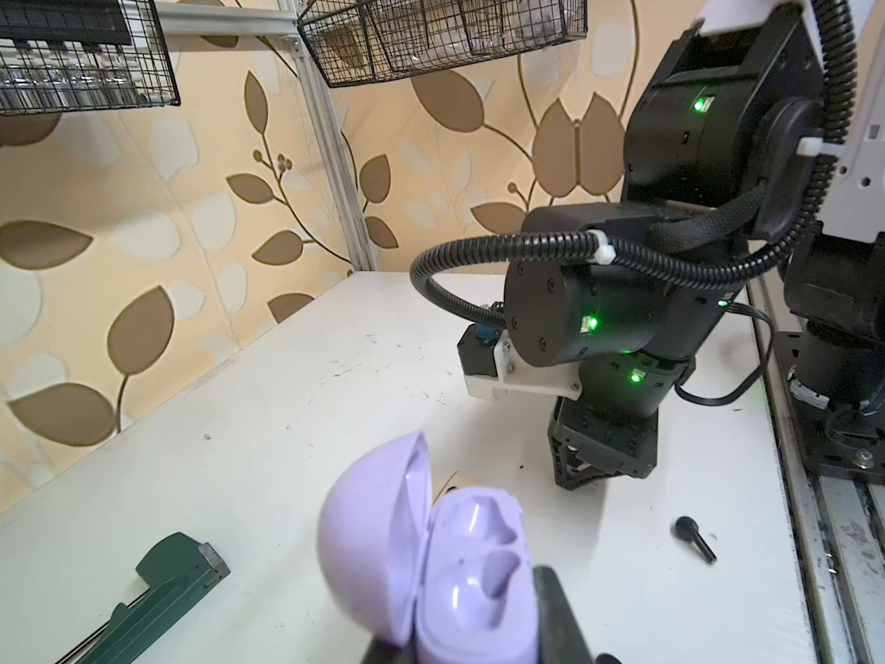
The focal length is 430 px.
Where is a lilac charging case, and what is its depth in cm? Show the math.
Position in the image: (413, 562)
Edge pixels: (379, 638), (524, 534)
Size in pixels = √((524 − 379)² + (638 − 534)²) = 178 px
True size ≈ 3.0 cm
Distance from the camera = focal length × true size / size in pixels = 430 × 3.0 / 178 = 7.2 cm
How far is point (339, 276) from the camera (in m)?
0.884
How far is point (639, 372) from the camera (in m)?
0.258
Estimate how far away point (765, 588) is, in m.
0.267
